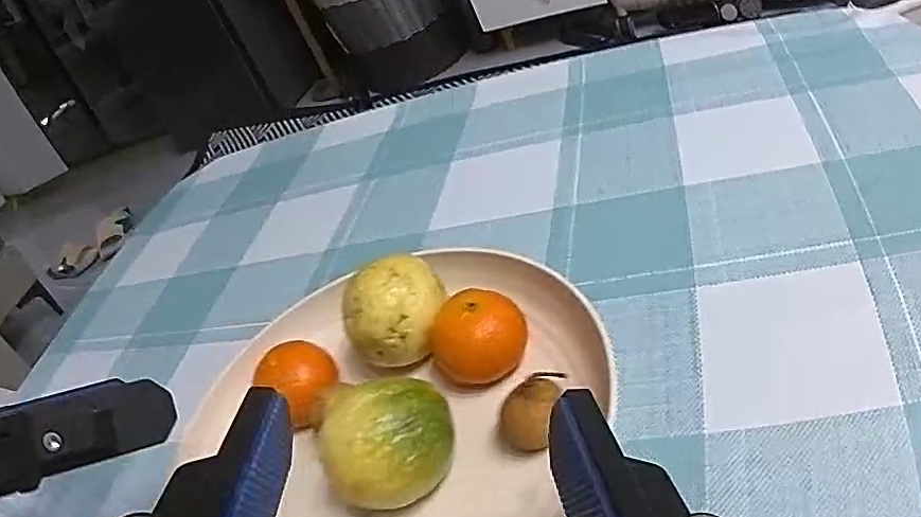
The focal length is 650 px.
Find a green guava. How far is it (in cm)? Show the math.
Pixel: (387, 441)
Endpoints: (319, 457), (454, 432)
Apparent span = √((454 − 319)² + (457 − 432)²) = 137 px
Actual span ≈ 5.2 cm
Depth = focal length × actual span / apparent span = 650 × 5.2 / 137 = 24.7 cm
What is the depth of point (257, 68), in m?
1.992
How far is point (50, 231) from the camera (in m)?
2.348
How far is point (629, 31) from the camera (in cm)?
158.7
